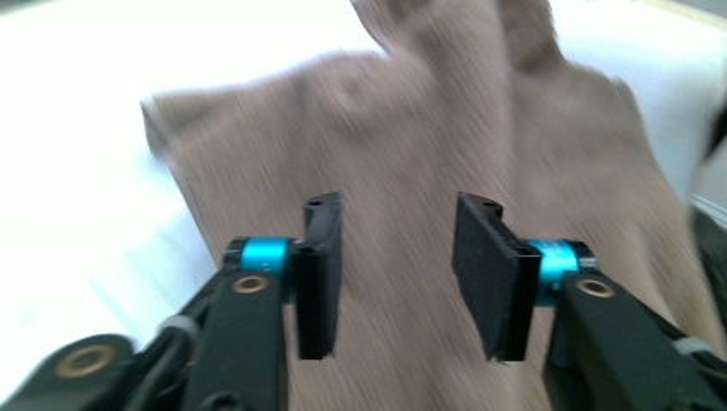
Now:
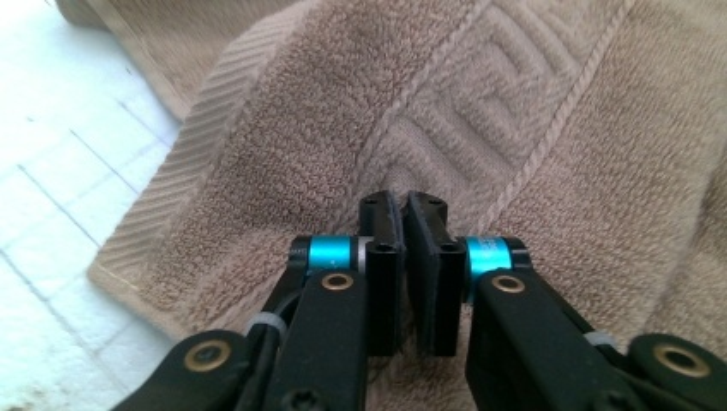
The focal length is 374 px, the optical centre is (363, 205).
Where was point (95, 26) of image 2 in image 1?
[168, 155]
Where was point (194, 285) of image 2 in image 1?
hidden
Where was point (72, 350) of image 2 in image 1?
hidden
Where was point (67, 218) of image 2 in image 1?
[152, 284]
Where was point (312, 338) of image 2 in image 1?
on the gripper
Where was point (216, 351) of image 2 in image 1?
on the gripper
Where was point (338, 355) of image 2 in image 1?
on the gripper
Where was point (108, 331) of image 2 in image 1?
hidden
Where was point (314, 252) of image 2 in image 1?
moved
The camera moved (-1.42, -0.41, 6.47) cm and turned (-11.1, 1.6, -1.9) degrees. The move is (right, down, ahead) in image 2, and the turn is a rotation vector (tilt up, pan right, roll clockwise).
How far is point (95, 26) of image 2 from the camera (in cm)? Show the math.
Match in image 1: (168, 155)
Lens distortion: small
With the camera's turn undone = (168, 155) rotated by (11.1, -1.6, 1.9) degrees = (148, 70)
Shift in x = 148 - 95 = 53 px
Pixels from centre = 148 - 363 = -215 px
Depth = (focal length * move right - pixels from centre * move ahead) / shift = (374 * (-1.42) - (-215) * 6.47) / 53 = (-531.08 - (-1391.05)) / 53 = 859.97 / 53 = 16.2 cm
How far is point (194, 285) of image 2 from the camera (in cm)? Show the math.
Match in image 1: hidden, so can't triangulate
Depth: about 9.6 cm
